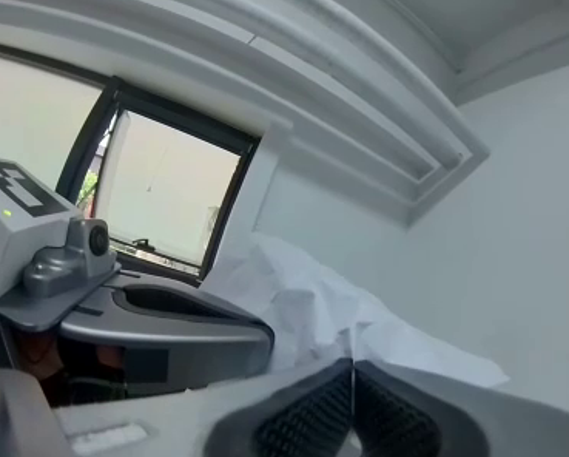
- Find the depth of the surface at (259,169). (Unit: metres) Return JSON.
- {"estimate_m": 1.17}
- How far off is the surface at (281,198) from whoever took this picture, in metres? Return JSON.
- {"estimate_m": 1.23}
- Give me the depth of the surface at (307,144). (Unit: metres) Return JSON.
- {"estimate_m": 1.30}
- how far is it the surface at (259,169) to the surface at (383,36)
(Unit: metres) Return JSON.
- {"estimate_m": 1.40}
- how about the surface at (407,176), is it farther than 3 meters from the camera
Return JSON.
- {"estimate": false}
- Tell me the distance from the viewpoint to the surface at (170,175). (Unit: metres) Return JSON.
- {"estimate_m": 1.41}
